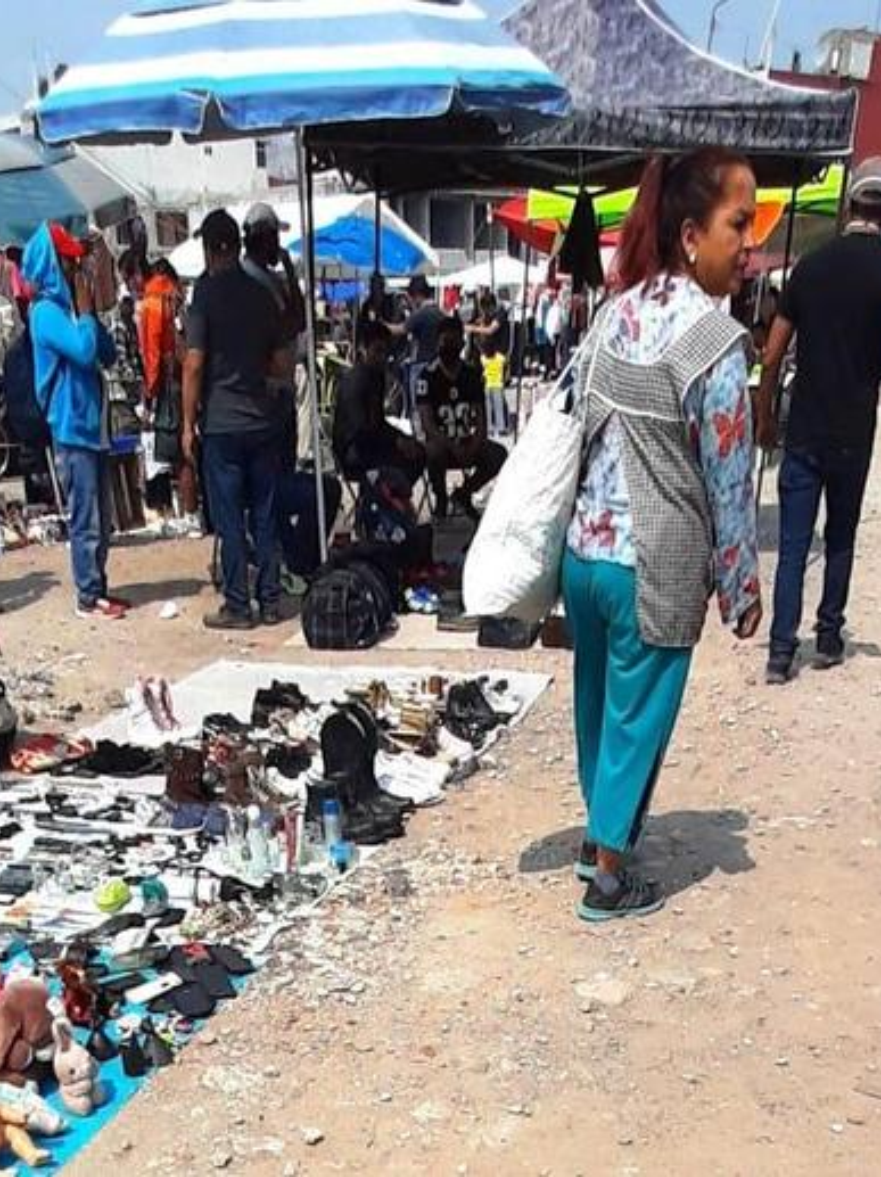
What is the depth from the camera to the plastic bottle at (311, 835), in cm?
389.8
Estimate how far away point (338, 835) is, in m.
3.910
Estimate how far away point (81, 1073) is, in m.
2.717
